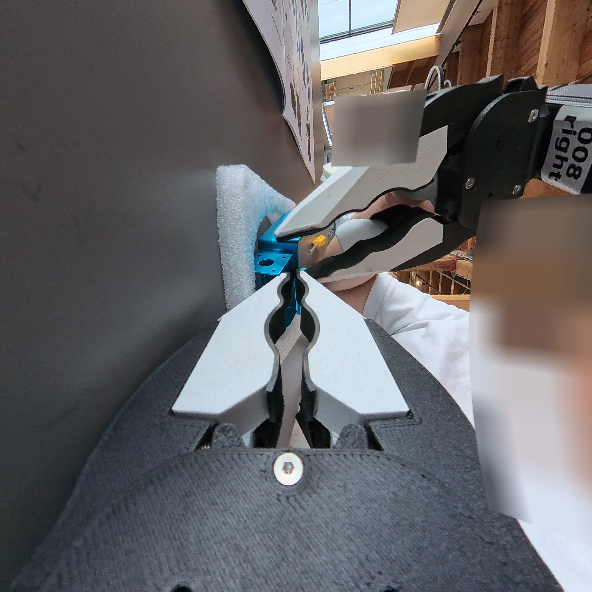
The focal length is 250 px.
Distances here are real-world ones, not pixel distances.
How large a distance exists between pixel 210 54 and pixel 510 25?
578.9 cm

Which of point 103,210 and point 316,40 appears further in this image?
point 316,40

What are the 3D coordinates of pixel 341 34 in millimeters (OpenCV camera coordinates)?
(890, -5074, 4828)

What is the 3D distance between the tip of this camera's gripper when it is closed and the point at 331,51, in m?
6.888

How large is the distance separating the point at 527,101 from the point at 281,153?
16.9 centimetres

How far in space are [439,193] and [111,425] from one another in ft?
0.653

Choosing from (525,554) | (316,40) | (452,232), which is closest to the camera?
(525,554)

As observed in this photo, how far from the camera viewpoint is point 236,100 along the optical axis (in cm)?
14.0

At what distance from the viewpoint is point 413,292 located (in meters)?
0.420

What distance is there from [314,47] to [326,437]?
652 millimetres

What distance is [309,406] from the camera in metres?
0.077

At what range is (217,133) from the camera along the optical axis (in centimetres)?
11.9

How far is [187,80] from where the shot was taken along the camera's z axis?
0.318 ft

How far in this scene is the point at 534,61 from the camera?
318.2 centimetres

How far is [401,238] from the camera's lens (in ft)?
0.511

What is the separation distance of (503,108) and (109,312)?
194 mm

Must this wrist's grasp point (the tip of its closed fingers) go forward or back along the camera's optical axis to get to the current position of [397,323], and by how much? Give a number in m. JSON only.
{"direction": "forward", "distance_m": 0.241}

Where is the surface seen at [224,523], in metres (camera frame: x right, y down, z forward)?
(-0.013, 0.040, 0.043)

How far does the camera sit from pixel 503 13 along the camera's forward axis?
11.265 ft

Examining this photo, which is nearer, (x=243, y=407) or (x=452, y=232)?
(x=243, y=407)

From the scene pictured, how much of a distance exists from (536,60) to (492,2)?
1.708 m

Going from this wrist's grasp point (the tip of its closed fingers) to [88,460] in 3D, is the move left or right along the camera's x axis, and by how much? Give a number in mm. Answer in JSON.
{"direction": "left", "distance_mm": 46}

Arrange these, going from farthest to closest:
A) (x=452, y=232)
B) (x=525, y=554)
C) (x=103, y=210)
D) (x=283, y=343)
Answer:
(x=283, y=343) → (x=452, y=232) → (x=103, y=210) → (x=525, y=554)

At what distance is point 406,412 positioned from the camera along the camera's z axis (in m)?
0.064

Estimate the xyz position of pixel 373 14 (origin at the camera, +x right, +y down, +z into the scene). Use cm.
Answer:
(137.2, -499.2, 441.2)

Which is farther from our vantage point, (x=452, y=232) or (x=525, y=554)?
(x=452, y=232)

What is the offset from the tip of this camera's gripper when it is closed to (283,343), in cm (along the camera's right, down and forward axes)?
(-0.9, 5.2, 4.6)
